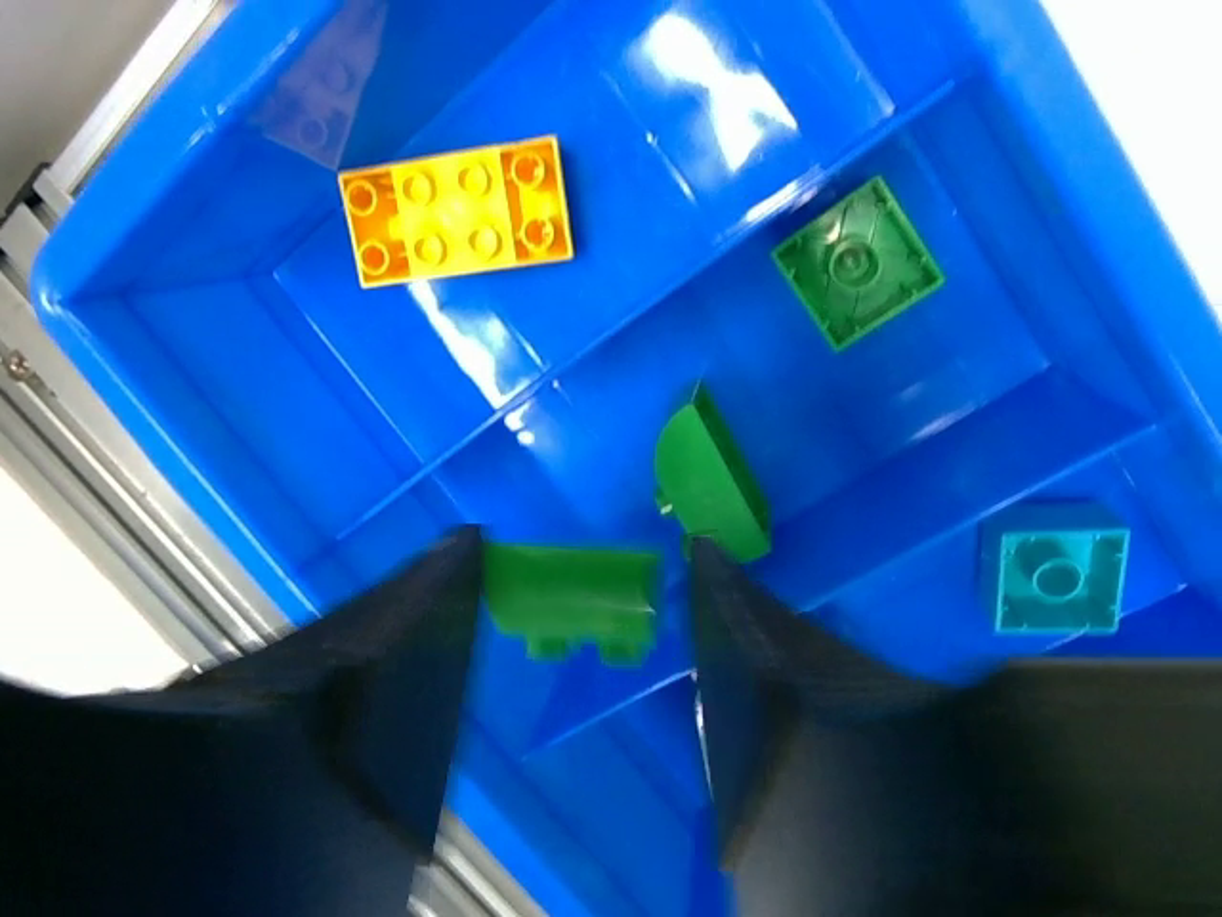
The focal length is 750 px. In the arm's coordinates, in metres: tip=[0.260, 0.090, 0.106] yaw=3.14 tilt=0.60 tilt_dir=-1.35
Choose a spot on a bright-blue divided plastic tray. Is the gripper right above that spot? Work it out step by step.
Bright-blue divided plastic tray: pixel (172, 344)
Going straight down, the gripper lands at: (583, 543)
Offset right in the image ≈ -0.112 m
Offset up in the image ≈ 0.033 m
Image right, in the arm's axes = (cos(yaw), sin(yaw)) = (cos(3.14), sin(3.14)) = (-1.000, 0.002)
Image up, in the arm's axes = (-sin(yaw), cos(yaw)) = (-0.002, -1.000)
Move = offset right * image right + offset up * image up = -0.112 * (-1.000, 0.002) + 0.033 * (-0.002, -1.000) = (0.112, -0.033) m
Target = tip + move = (0.260, 0.090) + (0.112, -0.033) = (0.372, 0.057) m
Distance to move = sqrt(0.112^2 + (-0.033)^2) = 0.117 m
Lined up (within 0.02 m)? 0.117 >= 0.02, so no
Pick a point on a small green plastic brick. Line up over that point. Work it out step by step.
Small green plastic brick: pixel (568, 593)
Going straight down, the gripper lands at: (583, 543)
Offset right in the image ≈ -0.002 m
Offset up in the image ≈ -0.009 m
Image right, in the arm's axes = (cos(yaw), sin(yaw)) = (cos(3.14), sin(3.14)) = (-1.000, 0.002)
Image up, in the arm's axes = (-sin(yaw), cos(yaw)) = (-0.002, -1.000)
Move = offset right * image right + offset up * image up = -0.002 * (-1.000, 0.002) + (-0.009) * (-0.002, -1.000) = (0.002, 0.009) m
Target = tip + move = (0.260, 0.090) + (0.002, 0.009) = (0.262, 0.099) m
Distance to move = sqrt(0.002^2 + 0.009^2) = 0.009 m
Lined up already (within 0.02 m)? 0.009 < 0.02, so yes
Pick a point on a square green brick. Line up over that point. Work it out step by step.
Square green brick: pixel (858, 262)
Going straight down, the gripper lands at: (583, 543)
Offset right in the image ≈ 0.059 m
Offset up in the image ≈ 0.053 m
Image right, in the arm's axes = (cos(yaw), sin(yaw)) = (cos(3.14), sin(3.14)) = (-1.000, 0.002)
Image up, in the arm's axes = (-sin(yaw), cos(yaw)) = (-0.002, -1.000)
Move = offset right * image right + offset up * image up = 0.059 * (-1.000, 0.002) + 0.053 * (-0.002, -1.000) = (-0.059, -0.053) m
Target = tip + move = (0.260, 0.090) + (-0.059, -0.053) = (0.201, 0.037) m
Distance to move = sqrt((-0.059)^2 + (-0.053)^2) = 0.079 m
Lined up already (within 0.02 m)? 0.079 >= 0.02, so no
